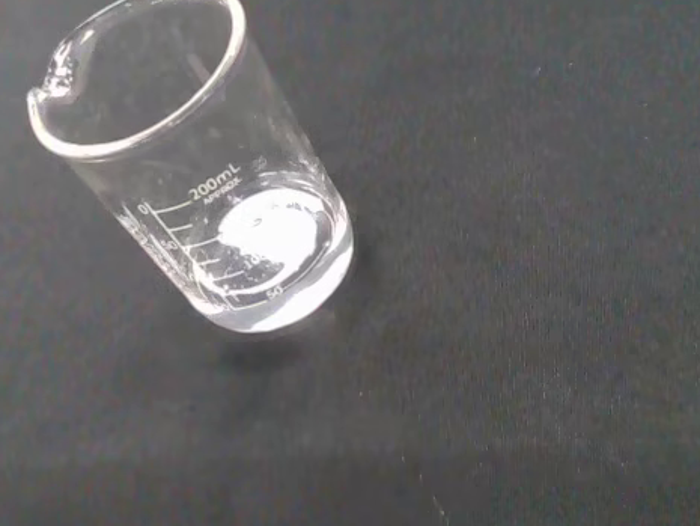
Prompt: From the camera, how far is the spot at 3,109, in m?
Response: 0.454 m

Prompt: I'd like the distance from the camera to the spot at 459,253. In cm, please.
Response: 30.7 cm

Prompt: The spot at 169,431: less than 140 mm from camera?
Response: no

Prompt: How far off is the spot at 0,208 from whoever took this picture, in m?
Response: 0.409 m

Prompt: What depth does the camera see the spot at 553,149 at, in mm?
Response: 319 mm

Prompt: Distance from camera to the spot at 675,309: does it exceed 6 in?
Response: yes

